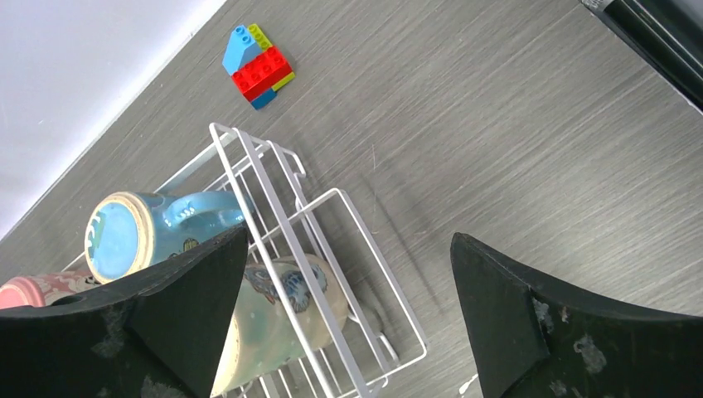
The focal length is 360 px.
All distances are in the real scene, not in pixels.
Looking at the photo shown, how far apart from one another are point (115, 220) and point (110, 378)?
272 mm

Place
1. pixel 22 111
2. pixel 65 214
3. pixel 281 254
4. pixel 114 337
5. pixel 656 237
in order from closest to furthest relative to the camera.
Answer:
1. pixel 114 337
2. pixel 656 237
3. pixel 281 254
4. pixel 22 111
5. pixel 65 214

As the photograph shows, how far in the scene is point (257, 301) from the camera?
0.786 feet

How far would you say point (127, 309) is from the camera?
0.240 feet

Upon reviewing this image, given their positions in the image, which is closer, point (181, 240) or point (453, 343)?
point (181, 240)

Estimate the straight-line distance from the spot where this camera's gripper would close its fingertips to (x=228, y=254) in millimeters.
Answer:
47

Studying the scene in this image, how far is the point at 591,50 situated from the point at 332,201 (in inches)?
11.18

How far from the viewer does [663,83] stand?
0.964ft

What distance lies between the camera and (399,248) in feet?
1.20

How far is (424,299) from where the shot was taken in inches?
13.82

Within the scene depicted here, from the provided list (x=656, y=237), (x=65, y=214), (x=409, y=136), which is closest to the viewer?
(x=656, y=237)

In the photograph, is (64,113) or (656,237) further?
(64,113)

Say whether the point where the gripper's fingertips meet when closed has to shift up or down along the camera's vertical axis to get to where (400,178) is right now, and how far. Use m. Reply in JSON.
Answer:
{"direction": "up", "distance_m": 0.039}

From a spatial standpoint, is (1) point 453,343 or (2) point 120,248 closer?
(2) point 120,248

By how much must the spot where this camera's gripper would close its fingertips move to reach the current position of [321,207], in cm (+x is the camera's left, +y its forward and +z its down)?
(3.3, 25.3, -0.8)

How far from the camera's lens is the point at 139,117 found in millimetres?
539

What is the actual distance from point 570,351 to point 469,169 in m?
0.29

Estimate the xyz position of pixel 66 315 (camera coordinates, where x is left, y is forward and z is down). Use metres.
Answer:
(0.048, 0.059, 0.019)

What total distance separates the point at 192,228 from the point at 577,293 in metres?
0.31

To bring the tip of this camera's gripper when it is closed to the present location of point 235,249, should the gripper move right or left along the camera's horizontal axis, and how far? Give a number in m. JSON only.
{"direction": "left", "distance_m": 0.042}

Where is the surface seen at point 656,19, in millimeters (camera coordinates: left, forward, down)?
(-250, 293, -148)

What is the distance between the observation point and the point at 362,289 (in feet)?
1.23

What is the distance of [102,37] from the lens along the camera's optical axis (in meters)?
0.47

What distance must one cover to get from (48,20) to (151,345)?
20.67 inches

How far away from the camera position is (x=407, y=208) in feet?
1.20

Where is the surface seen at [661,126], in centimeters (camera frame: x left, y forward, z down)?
(-25.3, 29.2, -6.0)

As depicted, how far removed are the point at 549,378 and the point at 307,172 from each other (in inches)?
14.19
